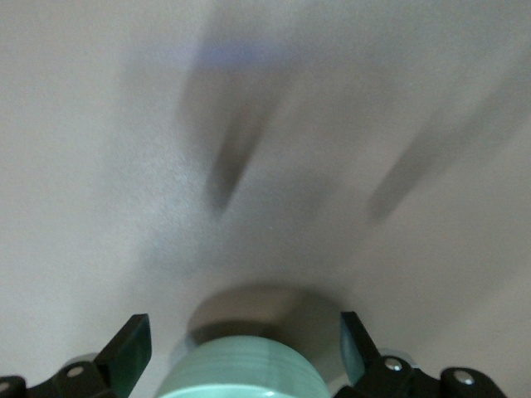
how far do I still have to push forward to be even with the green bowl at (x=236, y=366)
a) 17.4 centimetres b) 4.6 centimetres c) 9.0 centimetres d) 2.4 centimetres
d) 2.4 centimetres

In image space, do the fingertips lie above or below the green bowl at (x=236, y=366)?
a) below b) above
b) above

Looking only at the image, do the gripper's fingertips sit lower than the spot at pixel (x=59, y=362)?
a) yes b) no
b) no

